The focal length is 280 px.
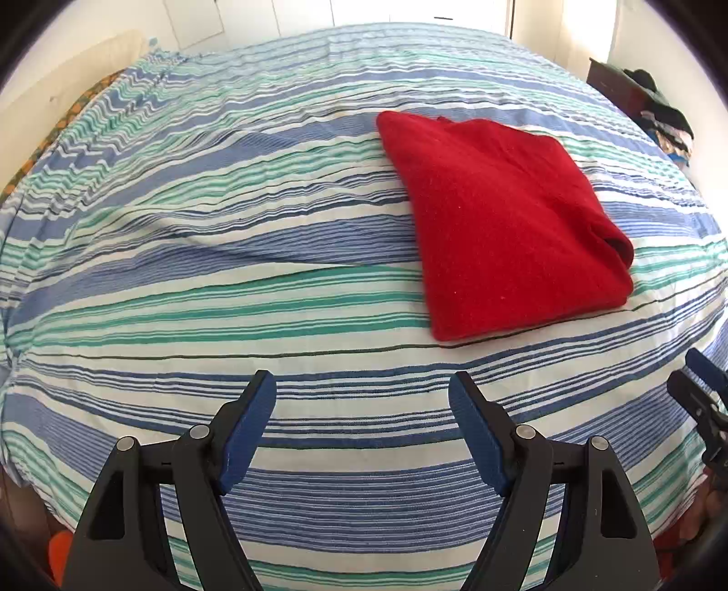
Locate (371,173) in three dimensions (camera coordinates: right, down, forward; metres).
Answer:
(0.011, -0.121, 0.248)

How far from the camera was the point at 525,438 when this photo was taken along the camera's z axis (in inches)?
2.56

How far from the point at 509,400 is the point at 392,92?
43.3 centimetres

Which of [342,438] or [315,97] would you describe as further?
[315,97]

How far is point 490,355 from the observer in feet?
0.514

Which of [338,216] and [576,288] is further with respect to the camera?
[338,216]

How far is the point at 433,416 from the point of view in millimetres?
145

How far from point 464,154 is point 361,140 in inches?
4.98

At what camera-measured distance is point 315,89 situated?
0.389 metres

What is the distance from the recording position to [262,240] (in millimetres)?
226

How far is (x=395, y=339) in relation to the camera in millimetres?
169

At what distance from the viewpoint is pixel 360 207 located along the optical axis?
0.226 metres

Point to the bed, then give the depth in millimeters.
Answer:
(227, 272), 214 millimeters

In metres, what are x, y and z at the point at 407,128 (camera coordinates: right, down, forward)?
(0.047, -0.171, 0.239)

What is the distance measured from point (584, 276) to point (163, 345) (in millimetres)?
329

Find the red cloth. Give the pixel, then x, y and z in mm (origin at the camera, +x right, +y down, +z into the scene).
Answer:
(500,218), at (100, -58, 175)

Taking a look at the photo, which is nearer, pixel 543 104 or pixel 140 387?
pixel 140 387

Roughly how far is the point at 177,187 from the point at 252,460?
34.2 cm

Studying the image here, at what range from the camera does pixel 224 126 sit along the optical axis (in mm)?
361
